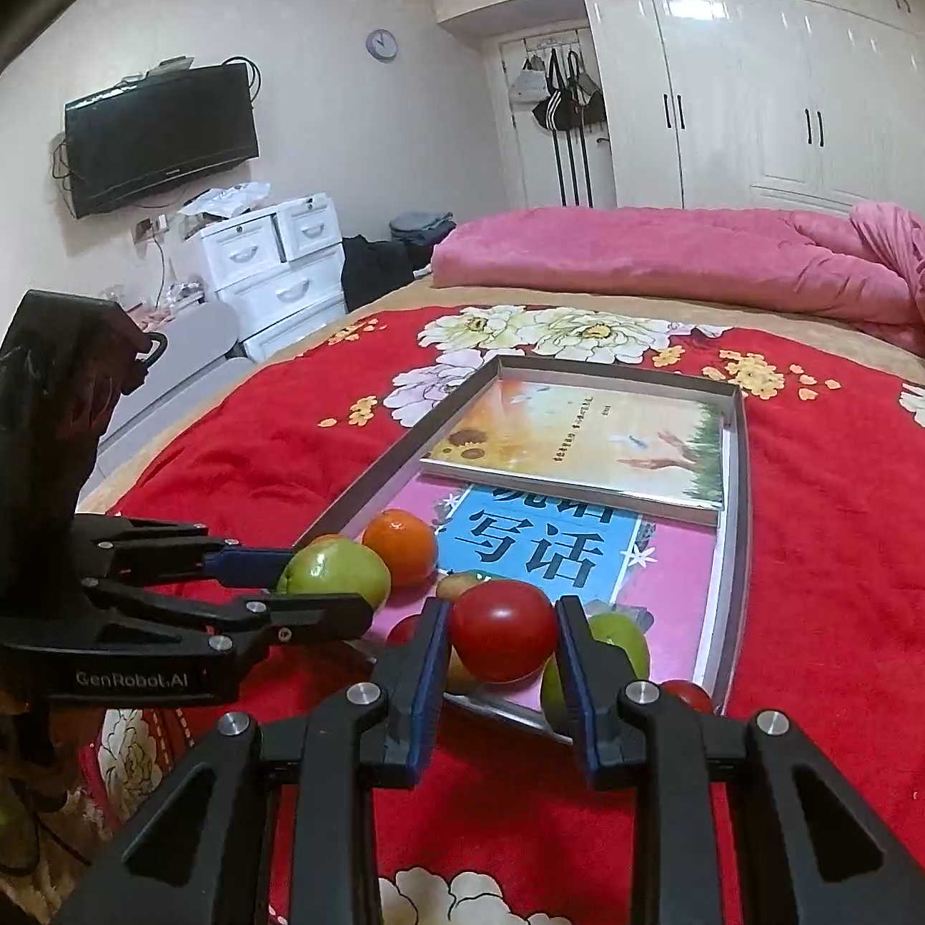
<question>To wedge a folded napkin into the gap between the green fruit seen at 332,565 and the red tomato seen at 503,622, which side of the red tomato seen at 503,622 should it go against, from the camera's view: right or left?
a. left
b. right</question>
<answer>a.</answer>
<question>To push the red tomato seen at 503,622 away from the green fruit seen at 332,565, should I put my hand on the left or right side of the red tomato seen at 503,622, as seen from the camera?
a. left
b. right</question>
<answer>a.</answer>
